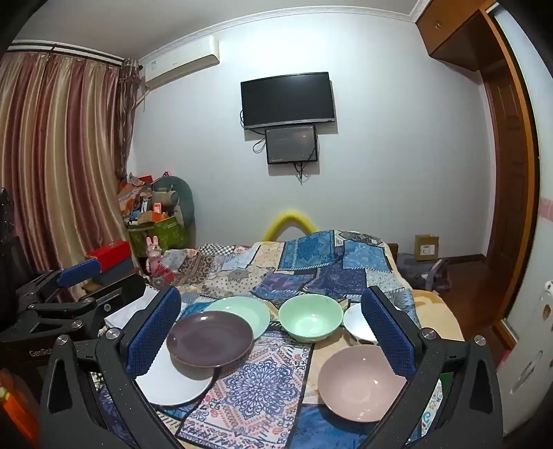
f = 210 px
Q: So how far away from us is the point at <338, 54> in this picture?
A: 128.6 centimeters
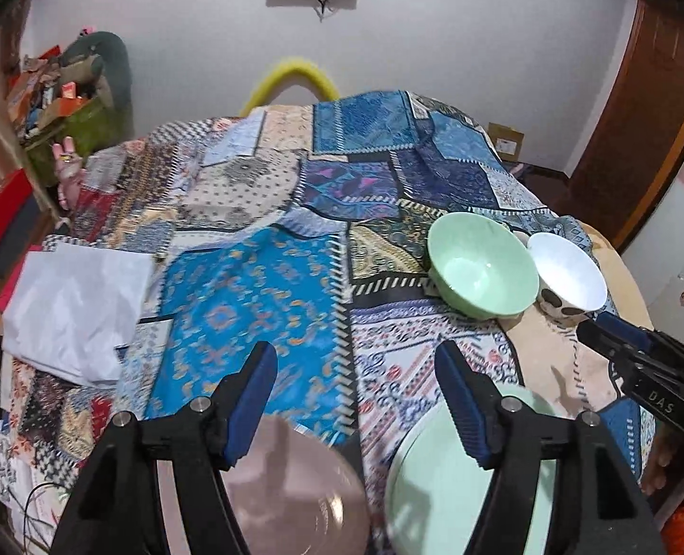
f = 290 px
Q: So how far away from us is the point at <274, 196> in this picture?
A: 51.0 centimeters
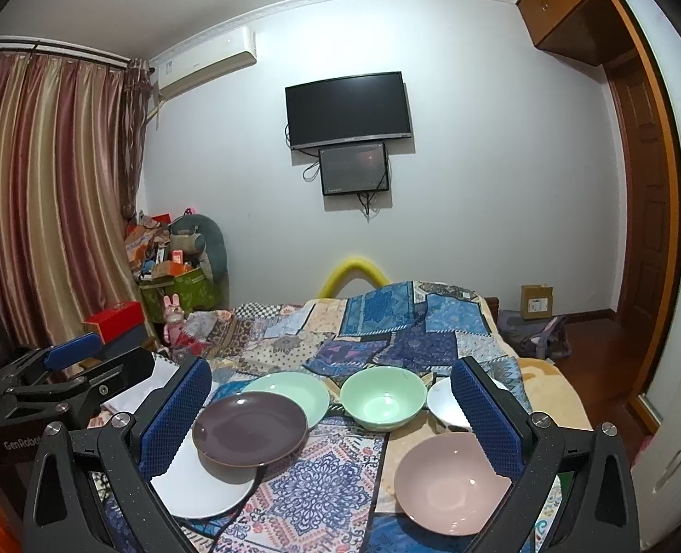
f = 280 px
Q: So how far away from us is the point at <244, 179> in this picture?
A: 176.8 centimeters
